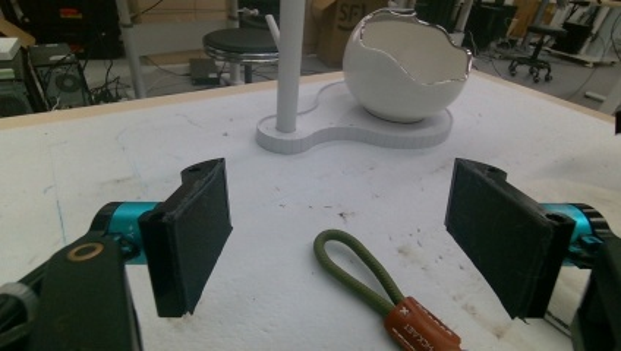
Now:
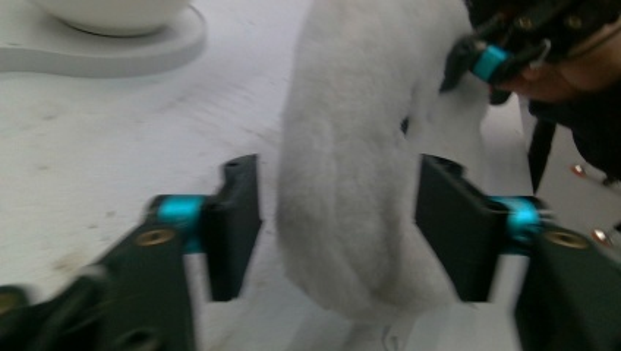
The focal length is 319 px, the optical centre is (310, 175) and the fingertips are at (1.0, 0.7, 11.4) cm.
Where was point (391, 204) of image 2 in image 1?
out of view
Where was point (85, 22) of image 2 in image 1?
[381, 112]
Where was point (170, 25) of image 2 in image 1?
[428, 116]
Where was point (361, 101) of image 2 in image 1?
out of view
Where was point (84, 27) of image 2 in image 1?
[379, 115]
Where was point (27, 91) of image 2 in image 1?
[356, 151]
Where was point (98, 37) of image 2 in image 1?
[387, 122]
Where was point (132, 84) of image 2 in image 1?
[409, 153]
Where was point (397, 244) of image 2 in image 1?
out of view
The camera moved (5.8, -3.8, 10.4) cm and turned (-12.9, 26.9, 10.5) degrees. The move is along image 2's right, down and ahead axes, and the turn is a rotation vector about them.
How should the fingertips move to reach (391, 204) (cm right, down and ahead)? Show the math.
In image 1: out of view, so can't triangulate
Depth by eye ≈ 11.2 cm
Right of the camera = (x - centre x) × depth / focal length = (391 - 310) × 11.2 / 319 = 2.8 cm
Down from the camera = (y - centre y) × depth / focal length = (204 - 175) × 11.2 / 319 = 1.0 cm
Offset = (right, down, depth) - fingertips = (2.8, 1.0, 11.2) - (1.0, 0.7, 11.4) = (1.8, 0.3, -0.2) cm
Is that point where the fingertips would close? yes
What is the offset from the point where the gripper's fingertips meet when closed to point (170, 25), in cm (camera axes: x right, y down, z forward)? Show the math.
In image 1: (428, 116)
Lens distortion: small
Corrected for the turn = (428, 116) rotated by (12.9, -26.9, -10.5) degrees = (256, 34)
Disparity in x = 256 - 170 = 86 px
Pixels from centre = 256 - 310 = -54 px
Depth = (focal length × move right - pixels from centre × move ahead) / disparity = (319 × 5.8 - (-54) × 10.4) / 86 = (1850.2 - (-561.6)) / 86 = 2411.8 / 86 = 28.0 cm
Right of the camera ≈ -12.4 cm
Down from the camera ≈ -13.3 cm
Offset = (right, down, depth) - fingertips = (-12.4, -13.3, 28.0) - (1.0, 0.7, 11.4) = (-13.4, -14.0, 16.6) cm
Is that point where the fingertips would close? no
